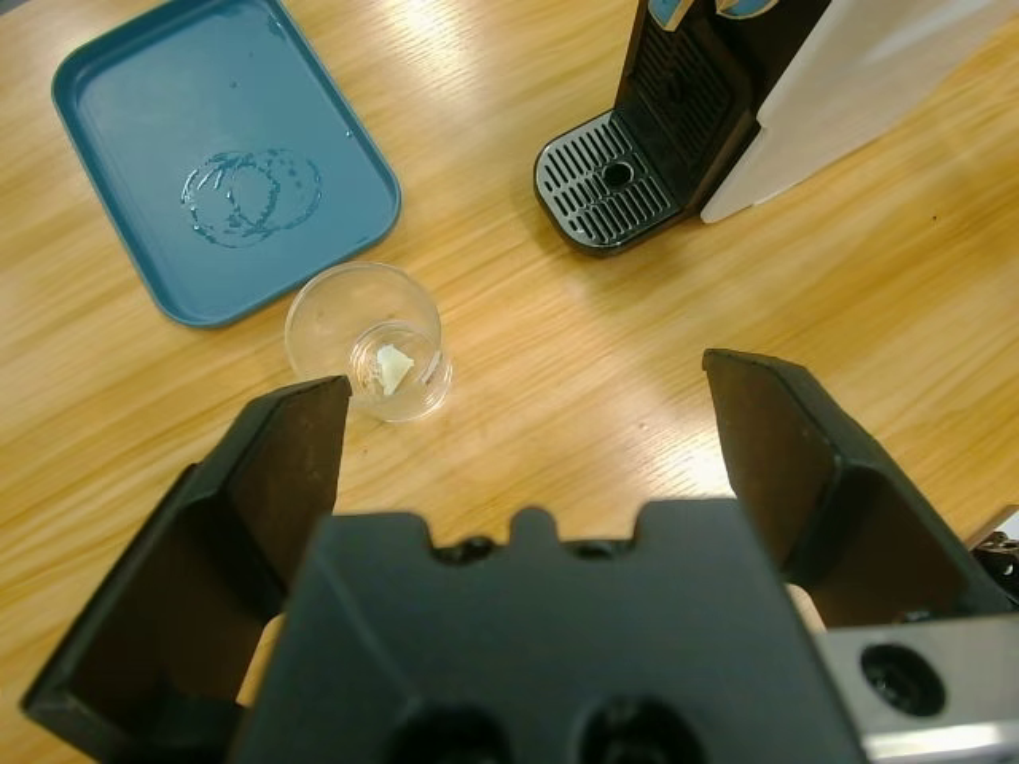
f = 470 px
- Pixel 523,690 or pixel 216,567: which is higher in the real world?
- Pixel 523,690.
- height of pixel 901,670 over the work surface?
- 10.0 inches.
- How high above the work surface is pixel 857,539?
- 9.0 inches.
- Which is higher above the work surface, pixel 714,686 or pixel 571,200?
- Pixel 714,686.
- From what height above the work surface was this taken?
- 11.9 inches.
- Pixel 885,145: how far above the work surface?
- 0.0 inches.
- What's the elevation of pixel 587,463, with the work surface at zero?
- 0.0 inches.
